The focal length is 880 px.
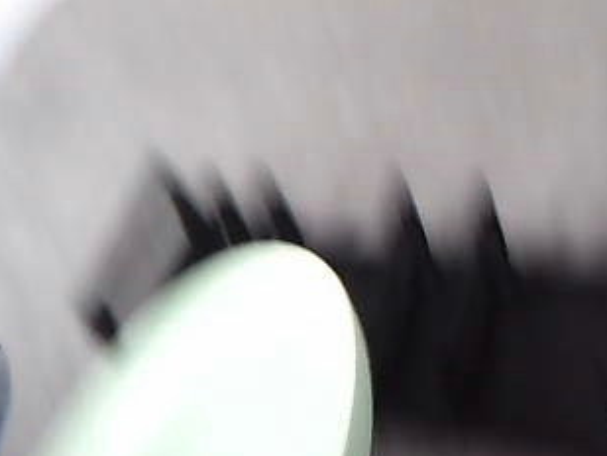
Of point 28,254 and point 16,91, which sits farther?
point 16,91

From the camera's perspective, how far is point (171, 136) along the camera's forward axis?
0.772m

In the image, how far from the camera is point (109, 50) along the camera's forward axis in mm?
907

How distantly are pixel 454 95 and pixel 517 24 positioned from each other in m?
0.076

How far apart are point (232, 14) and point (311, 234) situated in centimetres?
30.9

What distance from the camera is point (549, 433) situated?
45.1 centimetres

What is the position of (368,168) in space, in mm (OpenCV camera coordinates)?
(48, -44, 646)

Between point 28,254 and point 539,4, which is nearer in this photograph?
point 539,4

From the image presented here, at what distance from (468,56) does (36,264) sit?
39.1 centimetres

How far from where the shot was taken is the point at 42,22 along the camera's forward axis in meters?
1.011

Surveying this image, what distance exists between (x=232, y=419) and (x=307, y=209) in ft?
1.004

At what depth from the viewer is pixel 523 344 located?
0.489 m

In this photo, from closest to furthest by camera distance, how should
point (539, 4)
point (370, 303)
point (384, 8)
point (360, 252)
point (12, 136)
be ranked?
point (370, 303), point (360, 252), point (539, 4), point (384, 8), point (12, 136)

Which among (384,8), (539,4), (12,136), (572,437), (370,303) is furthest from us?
(12,136)

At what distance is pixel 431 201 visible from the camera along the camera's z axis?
1.968ft

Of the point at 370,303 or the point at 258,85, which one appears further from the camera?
the point at 258,85

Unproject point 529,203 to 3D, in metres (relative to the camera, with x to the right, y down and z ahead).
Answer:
(0.144, -0.016, 0.561)

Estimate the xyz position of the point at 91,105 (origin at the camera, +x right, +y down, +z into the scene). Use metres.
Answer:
(-0.205, -0.119, 0.858)

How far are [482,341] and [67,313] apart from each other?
1.140ft

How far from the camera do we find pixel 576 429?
0.446m

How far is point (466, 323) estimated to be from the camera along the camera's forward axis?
1.621 feet

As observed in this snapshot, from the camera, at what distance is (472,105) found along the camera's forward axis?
637mm

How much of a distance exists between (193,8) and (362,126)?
0.294 metres
